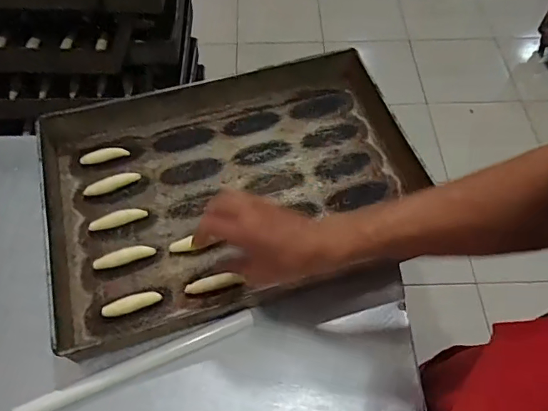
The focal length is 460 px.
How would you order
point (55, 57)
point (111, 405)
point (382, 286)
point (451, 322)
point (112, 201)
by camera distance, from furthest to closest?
point (451, 322), point (55, 57), point (112, 201), point (382, 286), point (111, 405)

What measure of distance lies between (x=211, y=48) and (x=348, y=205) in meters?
1.54

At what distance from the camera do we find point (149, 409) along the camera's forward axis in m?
0.52

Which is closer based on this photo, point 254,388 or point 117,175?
point 254,388

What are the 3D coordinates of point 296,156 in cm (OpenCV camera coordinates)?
(3.5, -7.5, 70.9)

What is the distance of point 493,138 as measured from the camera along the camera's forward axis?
74.30 inches

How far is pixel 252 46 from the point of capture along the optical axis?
216.7 centimetres

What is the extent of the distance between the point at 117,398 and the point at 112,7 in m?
0.68

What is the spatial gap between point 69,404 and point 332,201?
0.42m

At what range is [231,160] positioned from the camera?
70.6cm

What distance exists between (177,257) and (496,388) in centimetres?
42.0

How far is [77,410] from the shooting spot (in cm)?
51.6

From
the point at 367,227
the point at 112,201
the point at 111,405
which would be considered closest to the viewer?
the point at 367,227

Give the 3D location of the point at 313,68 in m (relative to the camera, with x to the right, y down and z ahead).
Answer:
(0.064, -0.225, 0.761)

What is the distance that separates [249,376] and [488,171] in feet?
1.14

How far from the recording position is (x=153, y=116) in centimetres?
74.2

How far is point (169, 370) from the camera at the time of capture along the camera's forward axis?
0.55m

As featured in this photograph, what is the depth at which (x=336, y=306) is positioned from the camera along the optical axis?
583 millimetres

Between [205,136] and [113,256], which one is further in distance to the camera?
[205,136]

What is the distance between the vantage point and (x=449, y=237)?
1.491 ft

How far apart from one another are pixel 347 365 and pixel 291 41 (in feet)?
6.34

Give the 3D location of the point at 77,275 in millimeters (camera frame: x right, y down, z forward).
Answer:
(-259, 92, 609)

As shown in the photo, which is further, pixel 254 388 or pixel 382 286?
pixel 382 286
